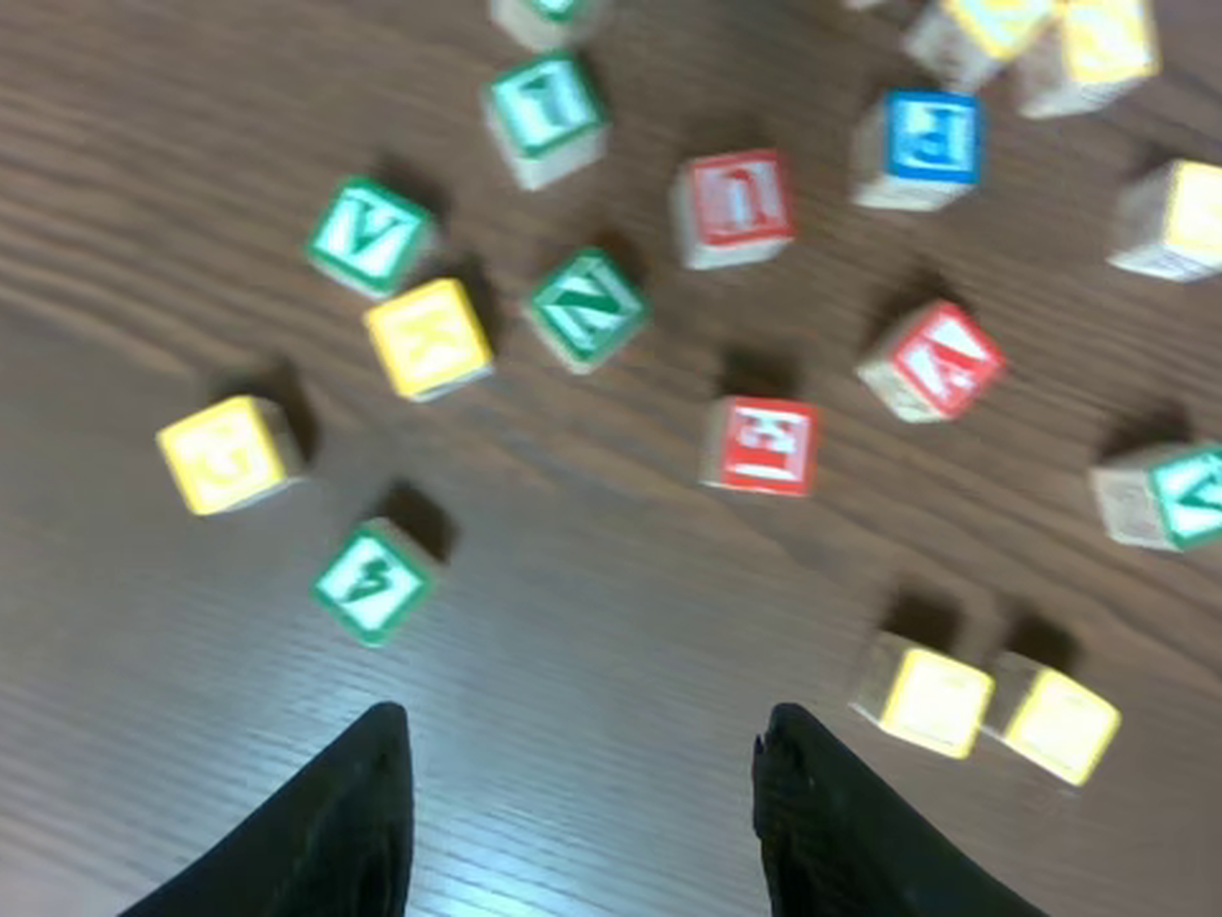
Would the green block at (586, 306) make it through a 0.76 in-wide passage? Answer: no
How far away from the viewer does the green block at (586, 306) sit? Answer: about 26.9 cm
